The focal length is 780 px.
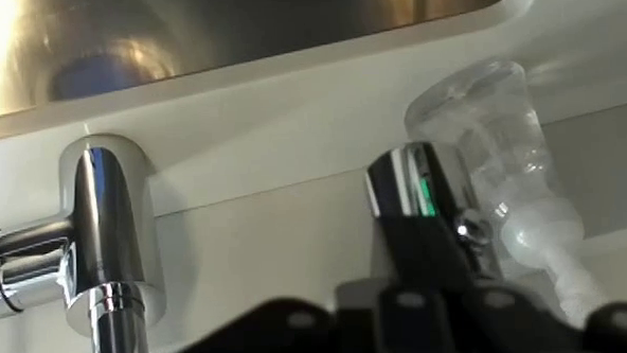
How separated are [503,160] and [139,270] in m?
0.222

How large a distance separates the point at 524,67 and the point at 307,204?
0.556 feet

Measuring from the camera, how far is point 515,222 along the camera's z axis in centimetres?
44.6

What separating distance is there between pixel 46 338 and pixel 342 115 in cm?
23.1

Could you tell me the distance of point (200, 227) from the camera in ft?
1.703

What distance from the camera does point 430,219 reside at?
0.164m

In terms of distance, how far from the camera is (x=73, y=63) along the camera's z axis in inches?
21.39

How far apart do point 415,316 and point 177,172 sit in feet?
1.279

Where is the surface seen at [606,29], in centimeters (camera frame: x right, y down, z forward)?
(18.8, -9.5, 51.7)

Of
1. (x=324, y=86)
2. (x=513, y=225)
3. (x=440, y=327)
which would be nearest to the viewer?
(x=440, y=327)

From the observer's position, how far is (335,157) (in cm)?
53.1

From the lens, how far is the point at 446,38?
483mm

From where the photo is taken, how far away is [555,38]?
0.511 metres

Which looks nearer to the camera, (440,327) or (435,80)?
(440,327)

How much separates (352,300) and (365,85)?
359 millimetres

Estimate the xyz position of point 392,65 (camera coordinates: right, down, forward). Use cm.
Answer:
(4.8, -6.8, 48.3)

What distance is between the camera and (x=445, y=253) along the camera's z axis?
0.489ft

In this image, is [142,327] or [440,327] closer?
[440,327]

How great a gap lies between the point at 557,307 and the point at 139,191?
0.825 feet

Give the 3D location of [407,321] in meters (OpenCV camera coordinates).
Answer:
(0.014, 0.022, 0.121)

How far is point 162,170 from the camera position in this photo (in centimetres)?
49.2

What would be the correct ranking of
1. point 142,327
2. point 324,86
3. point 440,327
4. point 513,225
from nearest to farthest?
point 440,327
point 142,327
point 513,225
point 324,86
